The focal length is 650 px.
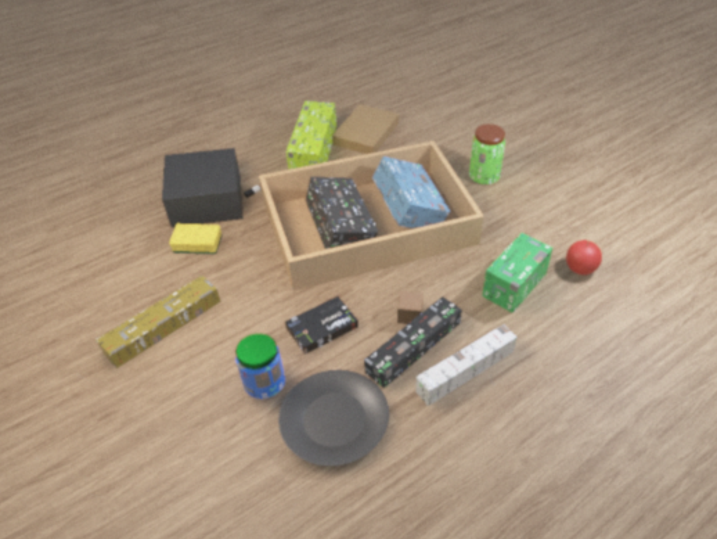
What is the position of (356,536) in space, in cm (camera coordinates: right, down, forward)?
(-0.3, 36.9, 89.0)

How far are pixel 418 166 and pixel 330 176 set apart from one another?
0.19 m

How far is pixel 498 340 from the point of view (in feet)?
3.48

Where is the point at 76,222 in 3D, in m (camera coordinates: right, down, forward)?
(-0.565, -0.094, 1.371)

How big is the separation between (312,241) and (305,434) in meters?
0.43

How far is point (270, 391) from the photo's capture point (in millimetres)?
1040

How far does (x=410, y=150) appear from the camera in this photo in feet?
4.58

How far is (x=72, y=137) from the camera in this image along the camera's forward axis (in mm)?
1579

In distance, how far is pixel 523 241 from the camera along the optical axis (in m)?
1.19

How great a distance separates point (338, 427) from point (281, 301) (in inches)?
11.40

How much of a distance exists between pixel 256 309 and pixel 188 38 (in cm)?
106.6

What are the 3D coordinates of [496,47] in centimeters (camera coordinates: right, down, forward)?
(39.4, -63.3, 184.5)

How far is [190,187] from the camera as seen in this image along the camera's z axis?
1318 millimetres

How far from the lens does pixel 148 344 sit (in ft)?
3.71

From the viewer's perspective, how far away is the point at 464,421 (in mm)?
1007

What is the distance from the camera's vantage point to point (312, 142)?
142.6 cm
